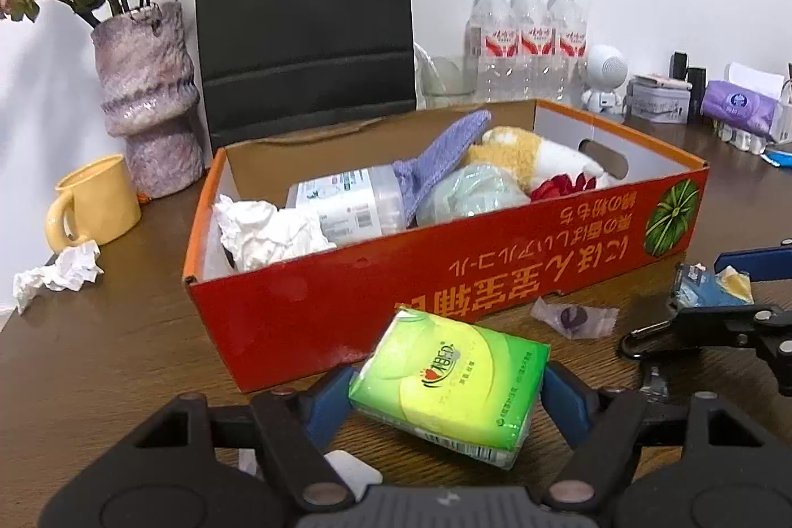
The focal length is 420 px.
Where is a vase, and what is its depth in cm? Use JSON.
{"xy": [147, 97], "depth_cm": 36.8}
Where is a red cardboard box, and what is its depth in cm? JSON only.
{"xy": [452, 284], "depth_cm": 21.0}
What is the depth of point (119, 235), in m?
0.357
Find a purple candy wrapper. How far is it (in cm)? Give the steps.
Pixel: (574, 318)
Endpoints: (570, 339), (575, 304)
Span in the image = sqrt((575 - 570)^2 + (339 - 304)^2) = 35 px
Real span ≈ 2.0 cm
Distance from the camera = focal length * real span / span in the image = 420 * 2.0 / 35 = 24.0 cm
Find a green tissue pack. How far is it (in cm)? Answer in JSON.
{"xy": [452, 385], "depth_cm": 14.1}
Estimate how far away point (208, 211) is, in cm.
22.0
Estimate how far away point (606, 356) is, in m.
0.213
